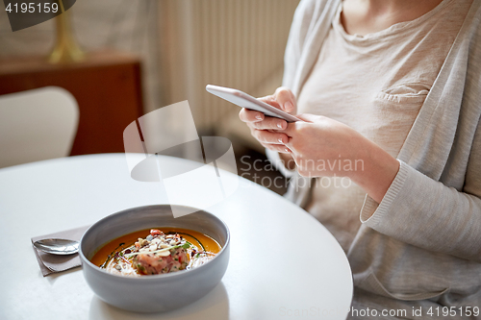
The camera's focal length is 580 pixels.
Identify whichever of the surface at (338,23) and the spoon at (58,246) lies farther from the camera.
the surface at (338,23)
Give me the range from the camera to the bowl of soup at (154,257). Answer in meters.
approximately 0.678 meters
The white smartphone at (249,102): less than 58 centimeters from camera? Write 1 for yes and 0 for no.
0
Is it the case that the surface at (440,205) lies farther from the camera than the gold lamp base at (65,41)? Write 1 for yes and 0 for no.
0
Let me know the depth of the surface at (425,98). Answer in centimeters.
approximately 89.3 centimeters
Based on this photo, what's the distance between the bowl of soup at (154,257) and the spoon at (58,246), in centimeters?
approximately 18.9 centimeters
